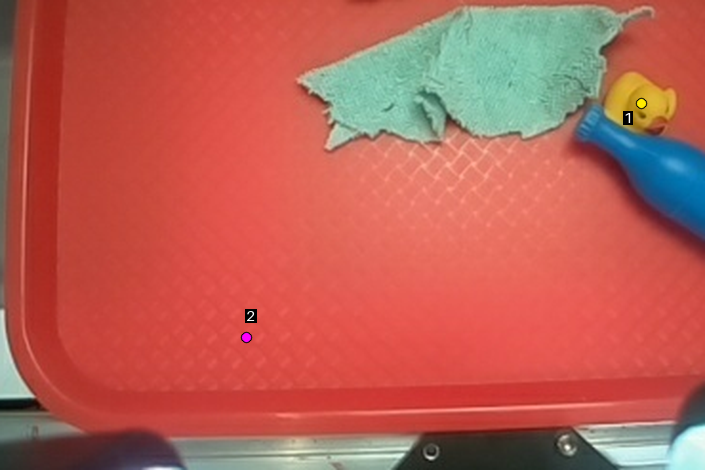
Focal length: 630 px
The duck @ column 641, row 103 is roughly 1.3 inches across.
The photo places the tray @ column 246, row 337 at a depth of 11.8 inches.
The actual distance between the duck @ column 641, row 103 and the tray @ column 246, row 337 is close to 8.6 inches.
